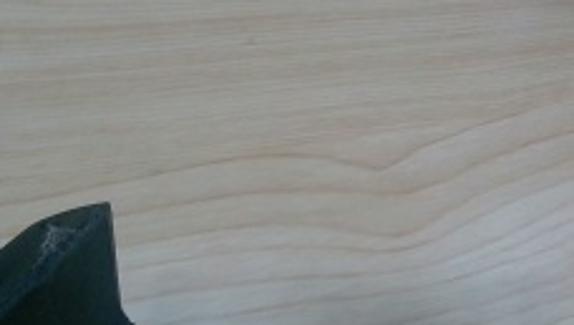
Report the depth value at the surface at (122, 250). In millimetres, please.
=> 143 mm
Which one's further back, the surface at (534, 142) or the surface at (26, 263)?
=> the surface at (534, 142)
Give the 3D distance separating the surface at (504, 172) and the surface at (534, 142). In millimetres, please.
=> 19 mm
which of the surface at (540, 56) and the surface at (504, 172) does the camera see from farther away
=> the surface at (540, 56)
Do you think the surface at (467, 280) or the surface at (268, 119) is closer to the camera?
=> the surface at (467, 280)
